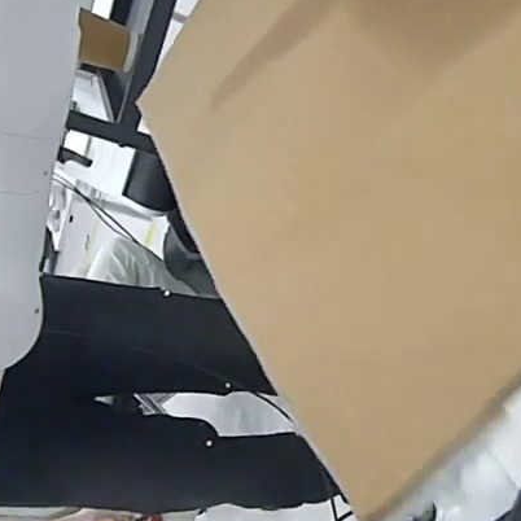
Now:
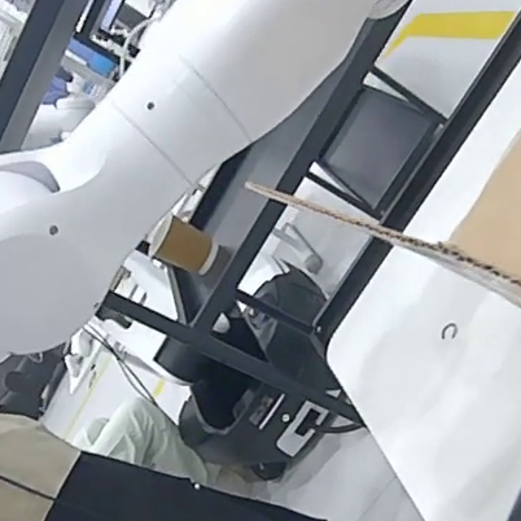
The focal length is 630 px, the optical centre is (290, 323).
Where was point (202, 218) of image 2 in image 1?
[122, 10]
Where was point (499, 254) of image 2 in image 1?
out of view
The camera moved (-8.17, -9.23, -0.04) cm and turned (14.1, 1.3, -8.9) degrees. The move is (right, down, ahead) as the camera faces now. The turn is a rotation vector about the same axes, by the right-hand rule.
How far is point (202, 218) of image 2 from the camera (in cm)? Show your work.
Same point in image 1: (122, 10)
Lens distortion: too large to triangulate
Estimated depth ≈ 109.5 cm
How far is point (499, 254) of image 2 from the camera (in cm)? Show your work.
Same point in image 1: out of view, so can't triangulate
Estimated depth ≈ 31.1 cm
